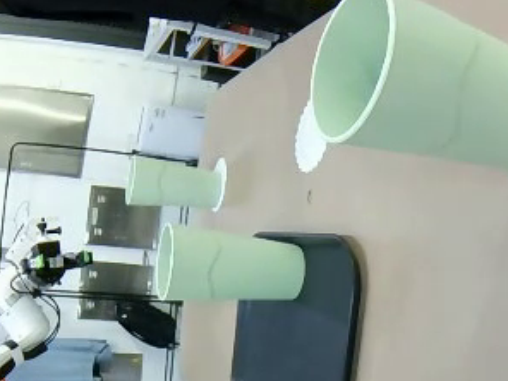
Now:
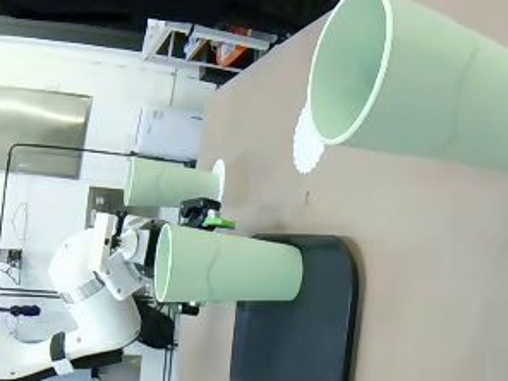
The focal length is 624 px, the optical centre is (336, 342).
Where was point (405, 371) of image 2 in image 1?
[408, 370]
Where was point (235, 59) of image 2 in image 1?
[237, 58]
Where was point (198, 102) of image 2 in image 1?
[200, 101]
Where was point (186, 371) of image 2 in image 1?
[187, 370]
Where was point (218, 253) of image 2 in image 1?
[220, 252]
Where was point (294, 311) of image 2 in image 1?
[296, 310]
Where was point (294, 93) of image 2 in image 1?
[296, 92]
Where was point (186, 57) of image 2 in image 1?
[187, 56]
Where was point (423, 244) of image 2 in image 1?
[425, 243]
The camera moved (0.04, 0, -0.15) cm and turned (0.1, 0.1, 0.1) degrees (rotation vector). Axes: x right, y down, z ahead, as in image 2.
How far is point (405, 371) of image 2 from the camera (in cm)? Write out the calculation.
In image 1: (408, 370)
Lens distortion: small
Without the rotation = (408, 370) rotated by (-0.1, -0.1, -0.1) degrees = (407, 371)
Shift in x = 407 - 405 = 2 px, too small to triangulate
Estimated depth: about 52.1 cm
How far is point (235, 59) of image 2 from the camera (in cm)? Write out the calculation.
In image 1: (237, 58)
Lens distortion: too large to triangulate
Estimated depth: about 345.4 cm
